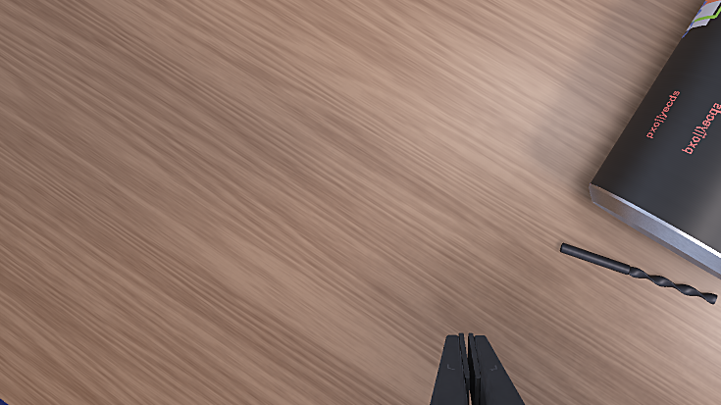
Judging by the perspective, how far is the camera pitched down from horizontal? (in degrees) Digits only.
76

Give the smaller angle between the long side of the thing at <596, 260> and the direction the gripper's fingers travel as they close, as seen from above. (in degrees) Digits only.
18

